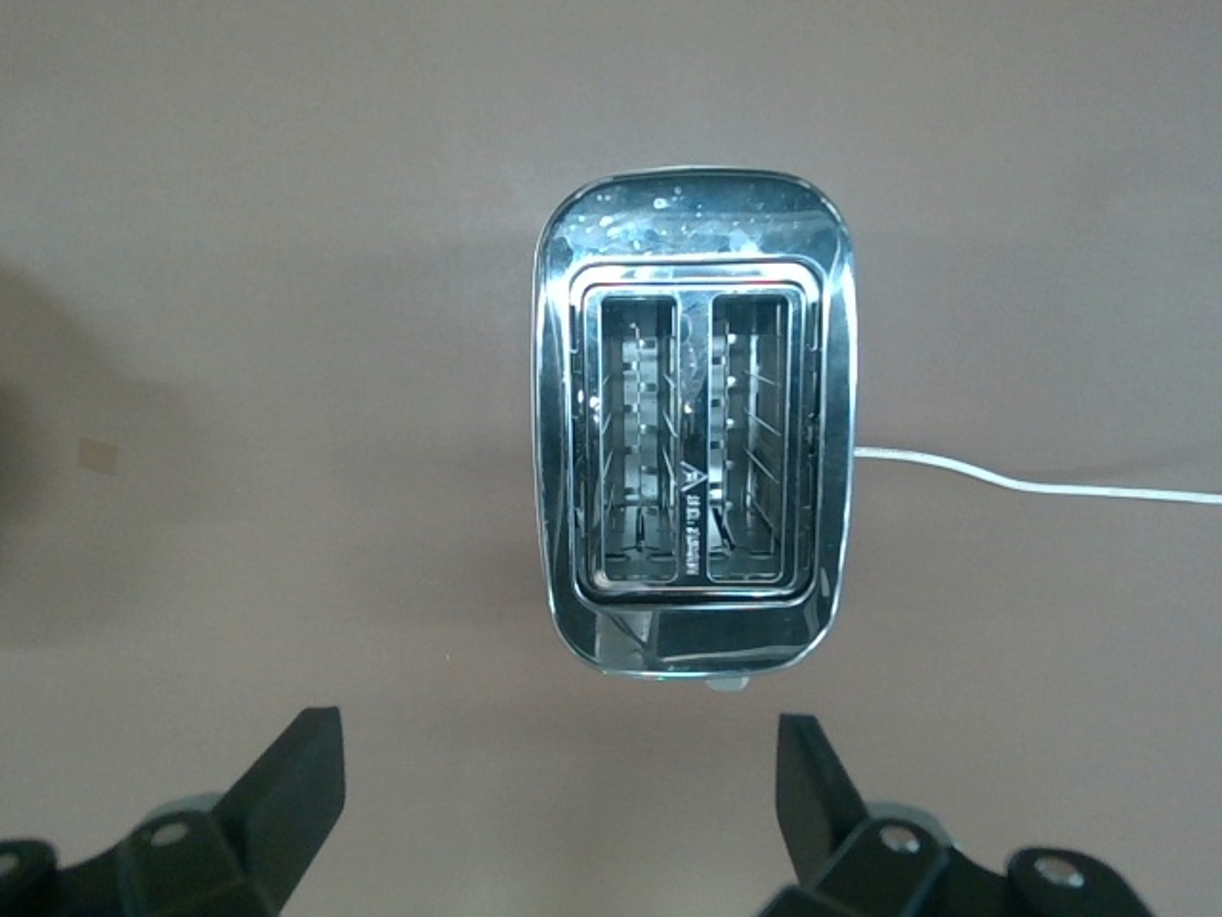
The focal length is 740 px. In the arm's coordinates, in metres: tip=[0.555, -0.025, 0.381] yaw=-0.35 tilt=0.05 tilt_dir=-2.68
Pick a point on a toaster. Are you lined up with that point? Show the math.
Toaster: at (692, 451)
Where the gripper would land: (604, 518)
Offset right in the picture ≈ 0.043 m
Offset up in the picture ≈ 0.033 m
Picture right, in the arm's axes = (cos(yaw), sin(yaw)) = (cos(-0.35), sin(-0.35)) = (0.939, -0.343)
Picture up, in the arm's axes = (-sin(yaw), cos(yaw)) = (0.343, 0.939)
Move = offset right * picture right + offset up * picture up = 0.043 * (0.939, -0.343) + 0.033 * (0.343, 0.939) = (0.052, 0.016) m
New position = tip + move = (0.555, -0.025) + (0.052, 0.016) = (0.607, -0.009) m
Length of the move = sqrt(0.052^2 + 0.016^2) = 0.054 m
Lined up (within 0.02 m)? 0.054 >= 0.02, so no
